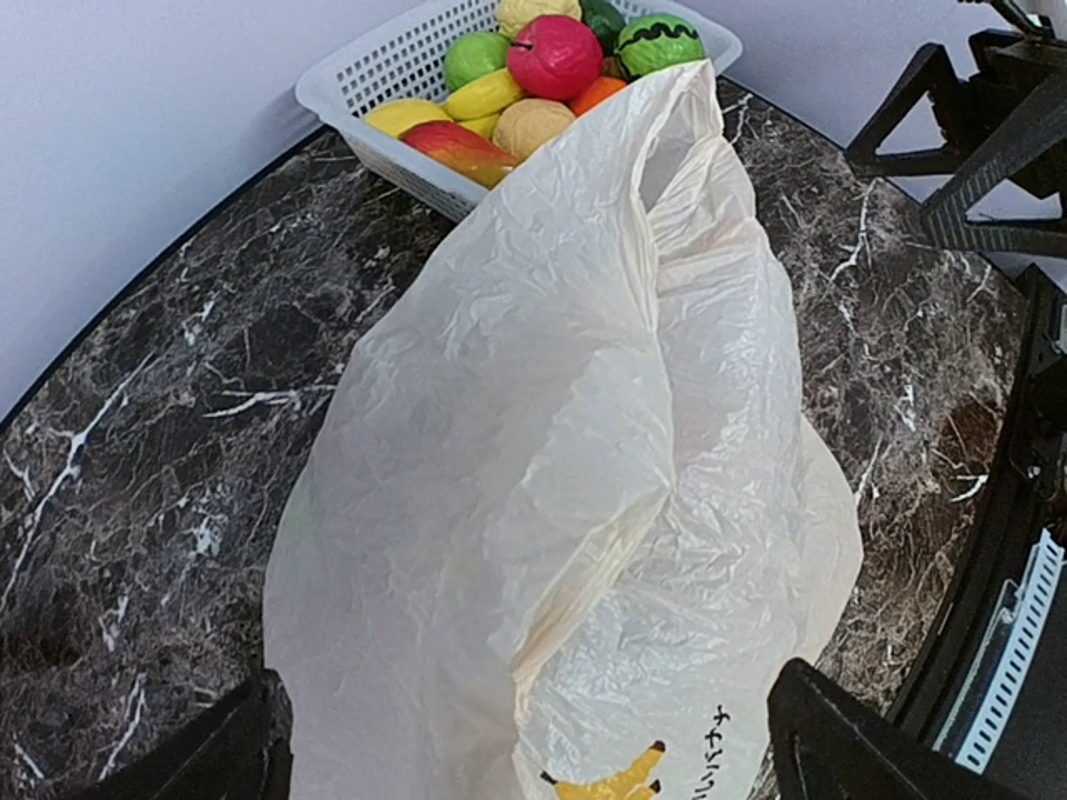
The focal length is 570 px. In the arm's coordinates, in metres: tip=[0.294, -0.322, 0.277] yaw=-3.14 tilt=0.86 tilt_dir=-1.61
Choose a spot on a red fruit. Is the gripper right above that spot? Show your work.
Red fruit: pixel (557, 57)
Where the gripper would land: (512, 669)
Gap right in the picture ≈ 0.036 m
Gap up in the picture ≈ 0.423 m
Picture right, in the arm's axes = (cos(yaw), sin(yaw)) = (cos(-3.14), sin(-3.14)) = (-1.000, -0.002)
Picture up, in the arm's axes = (-sin(yaw), cos(yaw)) = (0.002, -1.000)
Move = gap right × picture right + gap up × picture up = 0.036 × (-1.000, -0.002) + 0.423 × (0.002, -1.000) = (-0.035, -0.423) m
Target = tip + move = (0.294, -0.322) + (-0.035, -0.423) = (0.259, -0.745) m
Distance to move = √((-0.035)² + (-0.423)²) = 0.424 m
Lined up (within 0.02 m)? 0.424 ≥ 0.02, so no
